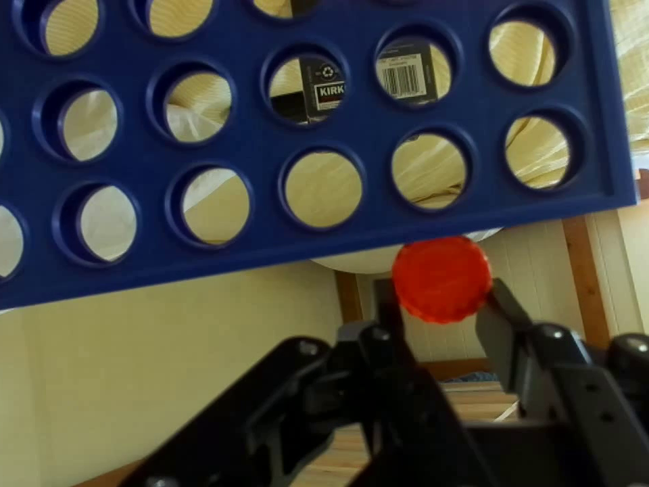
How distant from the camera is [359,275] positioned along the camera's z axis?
6.955 feet

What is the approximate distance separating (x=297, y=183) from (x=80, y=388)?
30.98 inches

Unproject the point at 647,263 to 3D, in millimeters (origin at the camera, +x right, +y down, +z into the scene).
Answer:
(954, 59, 1414)

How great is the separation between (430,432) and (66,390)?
1411 millimetres

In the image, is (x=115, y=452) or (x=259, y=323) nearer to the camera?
(x=115, y=452)

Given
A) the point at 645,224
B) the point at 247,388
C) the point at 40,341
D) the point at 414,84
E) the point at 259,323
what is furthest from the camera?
the point at 259,323

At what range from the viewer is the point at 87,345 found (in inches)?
52.80

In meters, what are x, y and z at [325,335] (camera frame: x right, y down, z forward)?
(0.005, 0.382, 2.048)

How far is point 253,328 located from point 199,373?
0.264 metres

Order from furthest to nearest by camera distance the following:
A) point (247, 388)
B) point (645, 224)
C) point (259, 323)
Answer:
point (259, 323) > point (645, 224) > point (247, 388)

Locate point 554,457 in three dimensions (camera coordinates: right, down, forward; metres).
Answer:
(0.041, 0.038, 0.085)

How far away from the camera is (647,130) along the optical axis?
3.099ft

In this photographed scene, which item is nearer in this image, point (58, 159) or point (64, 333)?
point (58, 159)

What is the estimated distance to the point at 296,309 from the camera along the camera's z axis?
1.952 metres

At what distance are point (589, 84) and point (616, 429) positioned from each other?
10.4 centimetres

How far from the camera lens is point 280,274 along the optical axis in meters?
1.912

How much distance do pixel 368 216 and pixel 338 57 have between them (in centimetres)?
5.0

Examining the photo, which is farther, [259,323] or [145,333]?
[259,323]

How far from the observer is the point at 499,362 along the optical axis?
142 millimetres

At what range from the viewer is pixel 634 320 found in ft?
4.716

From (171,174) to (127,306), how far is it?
54.99 inches

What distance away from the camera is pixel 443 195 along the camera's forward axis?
1405 millimetres

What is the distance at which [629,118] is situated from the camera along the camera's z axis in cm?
85.7
